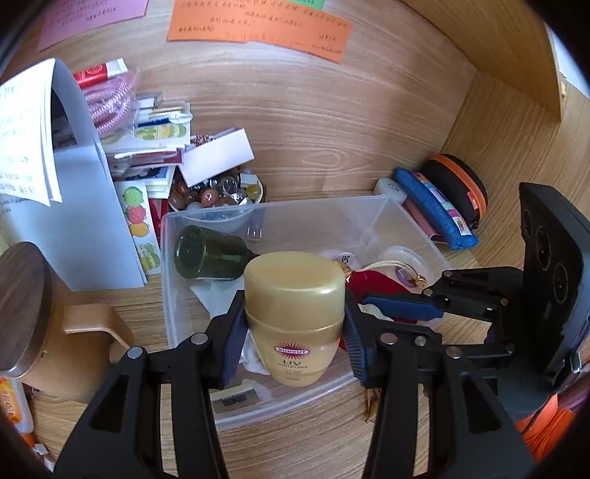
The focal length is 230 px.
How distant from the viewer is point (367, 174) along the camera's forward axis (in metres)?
0.392

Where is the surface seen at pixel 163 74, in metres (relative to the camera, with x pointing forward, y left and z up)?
(0.160, 0.139, 0.173)

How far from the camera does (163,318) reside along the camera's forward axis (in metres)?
0.174

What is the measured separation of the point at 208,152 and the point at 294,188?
0.586 feet

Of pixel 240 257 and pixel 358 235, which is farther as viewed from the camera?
pixel 358 235

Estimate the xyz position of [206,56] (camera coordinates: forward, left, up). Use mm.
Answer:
(166, 94, 192)

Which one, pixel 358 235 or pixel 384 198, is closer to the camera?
pixel 384 198

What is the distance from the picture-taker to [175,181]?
0.657 feet

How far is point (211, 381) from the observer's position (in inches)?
2.40

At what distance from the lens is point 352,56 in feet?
0.711

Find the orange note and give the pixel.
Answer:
(257, 27)

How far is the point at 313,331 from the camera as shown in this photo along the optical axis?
89 millimetres

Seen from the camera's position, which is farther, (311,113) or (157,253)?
(311,113)

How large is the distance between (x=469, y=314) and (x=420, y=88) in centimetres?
35.6

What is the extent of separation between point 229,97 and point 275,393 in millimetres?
300

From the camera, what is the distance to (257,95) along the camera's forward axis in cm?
22.6

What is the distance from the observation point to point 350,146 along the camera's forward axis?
33.2 centimetres

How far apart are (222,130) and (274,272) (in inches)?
8.52
